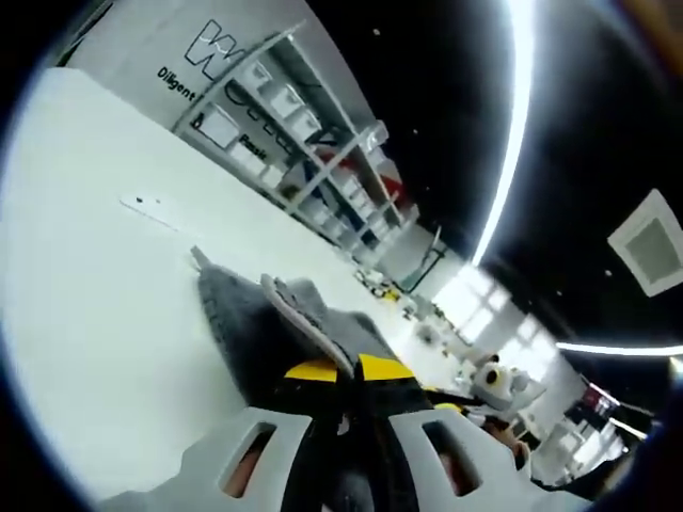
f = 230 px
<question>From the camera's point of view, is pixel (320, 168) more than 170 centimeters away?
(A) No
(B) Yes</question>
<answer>(B) Yes</answer>
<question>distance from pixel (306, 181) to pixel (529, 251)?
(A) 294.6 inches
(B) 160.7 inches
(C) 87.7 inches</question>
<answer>(B) 160.7 inches</answer>
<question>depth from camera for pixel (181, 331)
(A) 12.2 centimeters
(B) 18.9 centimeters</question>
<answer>(A) 12.2 centimeters</answer>
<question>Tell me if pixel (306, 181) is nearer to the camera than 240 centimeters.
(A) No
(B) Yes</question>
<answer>(A) No</answer>
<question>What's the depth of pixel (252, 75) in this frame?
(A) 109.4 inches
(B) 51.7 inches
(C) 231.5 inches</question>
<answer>(B) 51.7 inches</answer>
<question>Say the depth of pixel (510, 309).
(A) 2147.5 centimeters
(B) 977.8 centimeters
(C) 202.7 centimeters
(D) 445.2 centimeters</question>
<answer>(D) 445.2 centimeters</answer>
